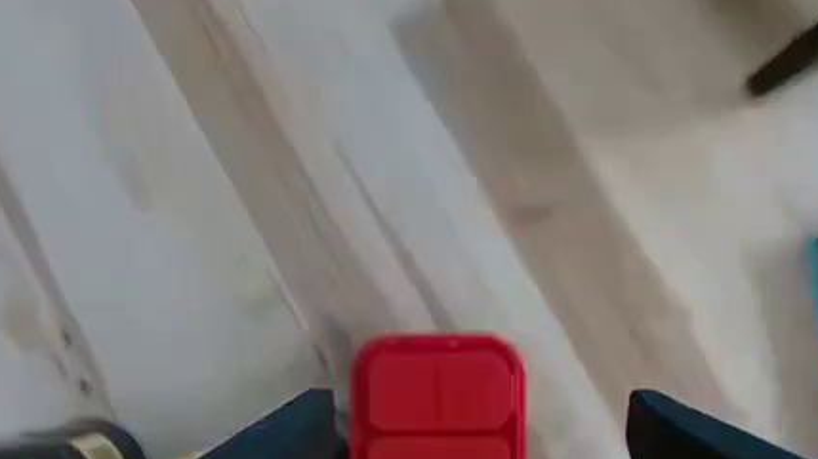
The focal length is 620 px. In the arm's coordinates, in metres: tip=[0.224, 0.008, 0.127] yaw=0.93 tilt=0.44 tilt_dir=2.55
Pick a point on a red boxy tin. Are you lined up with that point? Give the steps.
Red boxy tin: pixel (439, 383)
Going straight down, the gripper lands at: (473, 396)
Offset right in the picture ≈ -0.009 m
Offset up in the picture ≈ 0.003 m
Picture right, in the arm's axes = (cos(yaw), sin(yaw)) = (cos(0.93), sin(0.93)) = (0.598, 0.802)
Picture up, in the arm's axes = (-sin(yaw), cos(yaw)) = (-0.802, 0.598)
Move = offset right × picture right + offset up × picture up = -0.009 × (0.598, 0.802) + 0.003 × (-0.802, 0.598) = (-0.008, -0.005) m
Goal = tip + move = (0.224, 0.008) + (-0.008, -0.005) = (0.216, 0.003) m
Distance to move = √((-0.008)² + (-0.005)²) = 0.009 m
Lined up (within 0.02 m)? 0.009 < 0.02, so yes
